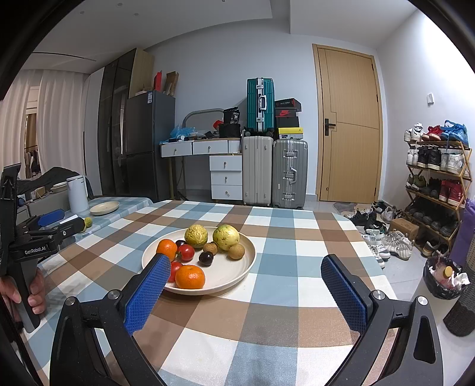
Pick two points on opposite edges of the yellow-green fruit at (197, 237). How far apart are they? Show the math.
True size ≈ 4.3 cm
Edge pixels: (187, 229), (205, 243)
Apparent size = √((205 - 187)² + (243 - 229)²) = 23 px
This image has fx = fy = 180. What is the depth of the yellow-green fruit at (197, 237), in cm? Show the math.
Distance from the camera = focal length × true size / apparent size = 180 × 4.3 / 23 = 33.7 cm
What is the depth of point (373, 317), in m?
0.05
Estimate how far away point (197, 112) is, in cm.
211.0
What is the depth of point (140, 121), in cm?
180.9
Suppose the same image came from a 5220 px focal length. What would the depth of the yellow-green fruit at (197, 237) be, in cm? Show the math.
Distance from the camera = focal length × true size / apparent size = 5220 × 4.3 / 23 = 975.9 cm
